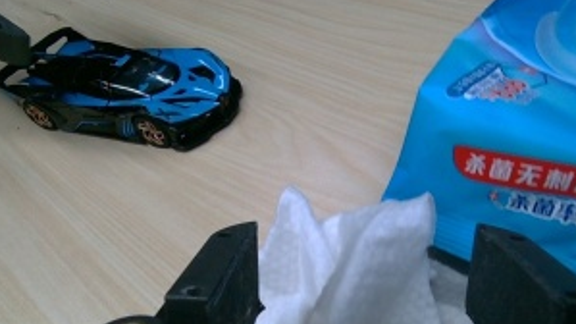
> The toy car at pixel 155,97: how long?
It measures roughly 15.5 cm.
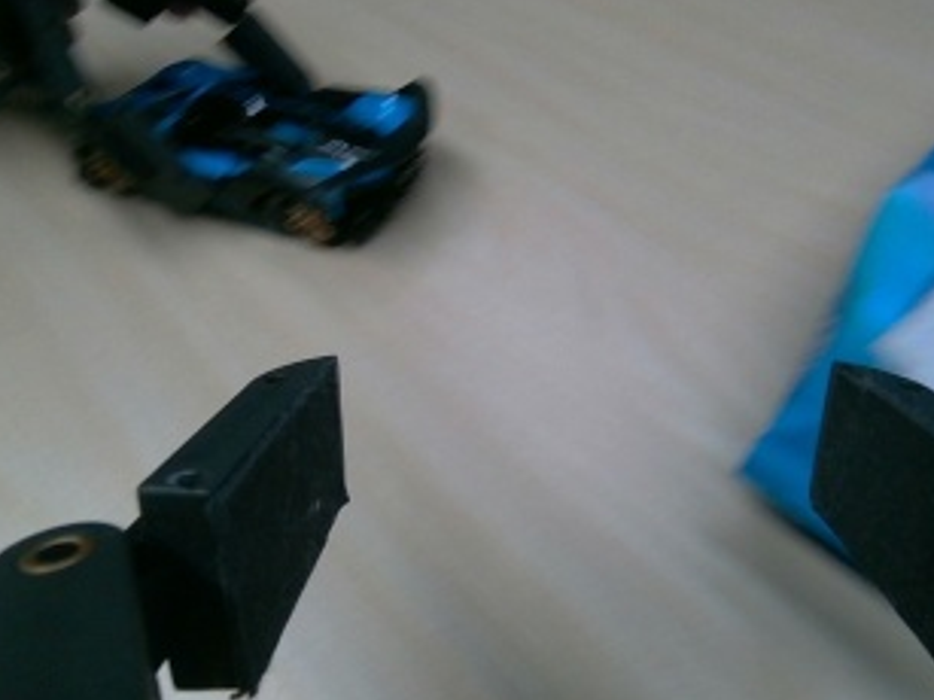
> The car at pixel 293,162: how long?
It measures roughly 11.4 cm.
